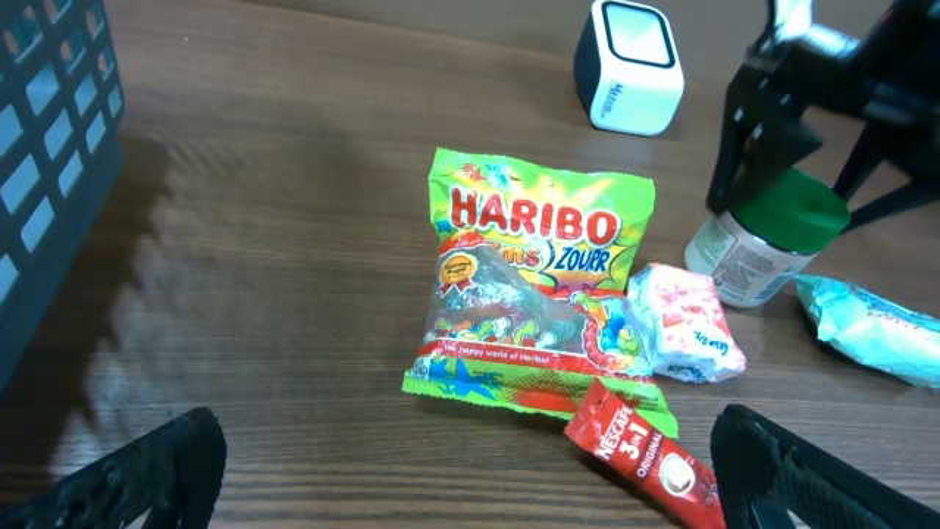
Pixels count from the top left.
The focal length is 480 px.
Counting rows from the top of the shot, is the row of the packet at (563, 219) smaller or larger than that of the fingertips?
Smaller

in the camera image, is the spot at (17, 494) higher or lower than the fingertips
Lower

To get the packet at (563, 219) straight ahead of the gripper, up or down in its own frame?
Down

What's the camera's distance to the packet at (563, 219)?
Approx. 293 mm

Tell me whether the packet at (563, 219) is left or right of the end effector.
Right

